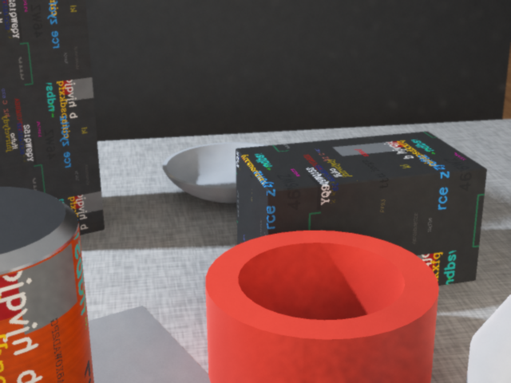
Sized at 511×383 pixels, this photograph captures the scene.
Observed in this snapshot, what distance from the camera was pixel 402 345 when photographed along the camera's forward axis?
0.333m

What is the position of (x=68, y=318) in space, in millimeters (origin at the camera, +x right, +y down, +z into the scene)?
(-64, 44, 277)

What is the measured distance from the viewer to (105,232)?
1.765ft

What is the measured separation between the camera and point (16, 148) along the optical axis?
493 mm

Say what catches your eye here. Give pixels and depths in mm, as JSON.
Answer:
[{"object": "box", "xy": [369, 195], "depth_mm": 431}]

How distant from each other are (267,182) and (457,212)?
0.109 meters

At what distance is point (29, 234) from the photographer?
267 millimetres

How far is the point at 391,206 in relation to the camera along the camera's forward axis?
0.437 metres

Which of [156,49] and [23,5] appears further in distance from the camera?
[156,49]

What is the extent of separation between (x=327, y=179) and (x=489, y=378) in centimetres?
20.0

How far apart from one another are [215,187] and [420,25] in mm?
343

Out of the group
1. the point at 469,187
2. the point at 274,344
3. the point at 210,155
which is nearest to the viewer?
the point at 274,344

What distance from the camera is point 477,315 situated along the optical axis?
0.433 meters

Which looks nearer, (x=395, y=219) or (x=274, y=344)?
(x=274, y=344)

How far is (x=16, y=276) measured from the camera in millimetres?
254

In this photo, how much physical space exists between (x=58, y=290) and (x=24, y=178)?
0.812 feet

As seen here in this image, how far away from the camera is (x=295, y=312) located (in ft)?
1.373

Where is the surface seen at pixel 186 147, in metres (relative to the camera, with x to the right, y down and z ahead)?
(-0.060, -0.039, 0.706)
